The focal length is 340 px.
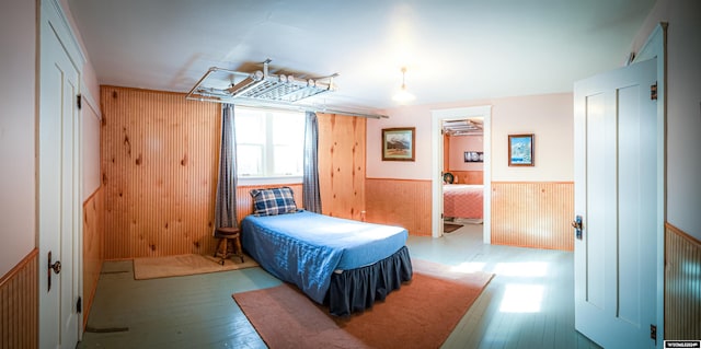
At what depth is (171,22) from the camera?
8.65 feet

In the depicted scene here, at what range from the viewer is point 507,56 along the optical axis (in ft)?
11.5

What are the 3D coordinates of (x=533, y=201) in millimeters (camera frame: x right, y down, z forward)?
(2984, 445, 5527)

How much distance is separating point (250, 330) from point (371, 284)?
117cm

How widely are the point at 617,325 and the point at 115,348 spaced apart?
3652mm

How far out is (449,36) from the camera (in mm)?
2920

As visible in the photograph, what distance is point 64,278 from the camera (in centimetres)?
213

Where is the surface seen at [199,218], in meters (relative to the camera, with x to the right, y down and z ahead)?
(-2.27, 0.66, 5.13)

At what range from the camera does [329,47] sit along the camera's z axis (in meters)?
3.21

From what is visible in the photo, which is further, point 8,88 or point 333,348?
point 333,348

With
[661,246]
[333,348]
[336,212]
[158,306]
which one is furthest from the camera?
[336,212]

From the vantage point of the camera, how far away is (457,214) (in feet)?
26.0

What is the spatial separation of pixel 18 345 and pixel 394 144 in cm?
603

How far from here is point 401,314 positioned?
3.08m

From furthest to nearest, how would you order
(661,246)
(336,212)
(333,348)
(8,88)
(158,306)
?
1. (336,212)
2. (158,306)
3. (333,348)
4. (661,246)
5. (8,88)

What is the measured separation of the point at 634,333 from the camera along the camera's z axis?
7.54 ft

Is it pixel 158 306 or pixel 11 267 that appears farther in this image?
pixel 158 306

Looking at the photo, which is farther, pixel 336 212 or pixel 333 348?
pixel 336 212

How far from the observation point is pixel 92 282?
338 cm

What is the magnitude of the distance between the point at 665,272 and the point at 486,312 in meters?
1.48

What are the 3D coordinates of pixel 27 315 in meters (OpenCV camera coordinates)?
(-1.32, 0.58, 1.39)

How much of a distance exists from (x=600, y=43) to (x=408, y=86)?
2297 millimetres

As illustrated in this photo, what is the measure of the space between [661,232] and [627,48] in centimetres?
214
